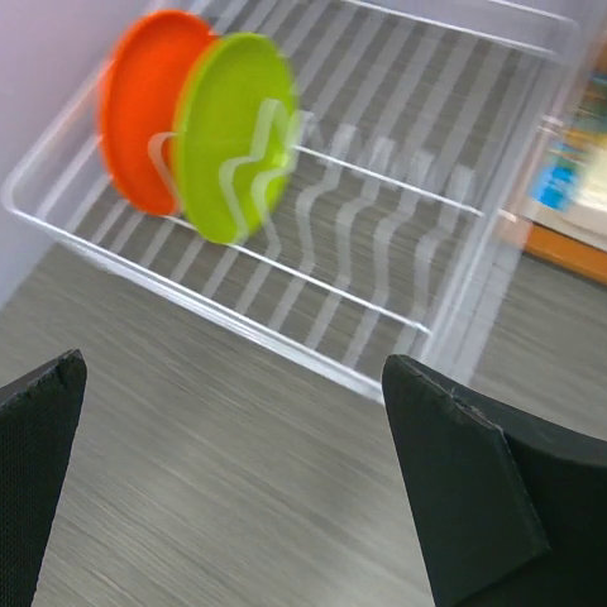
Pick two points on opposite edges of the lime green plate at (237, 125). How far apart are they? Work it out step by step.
Physical span ≈ 14.8 cm
Edges: (225, 243), (244, 33)
Span in pixels = √((244 − 225)² + (243 − 33)²) = 211 px
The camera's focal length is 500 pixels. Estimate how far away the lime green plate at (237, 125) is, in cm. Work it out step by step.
Depth = focal length × physical span / span in pixels = 500 × 14.8 / 211 = 35.1 cm
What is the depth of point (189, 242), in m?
0.425
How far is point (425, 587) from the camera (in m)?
0.317
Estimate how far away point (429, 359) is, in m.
0.366
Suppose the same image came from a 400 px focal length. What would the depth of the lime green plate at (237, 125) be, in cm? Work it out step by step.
Depth = focal length × physical span / span in pixels = 400 × 14.8 / 211 = 28.1 cm
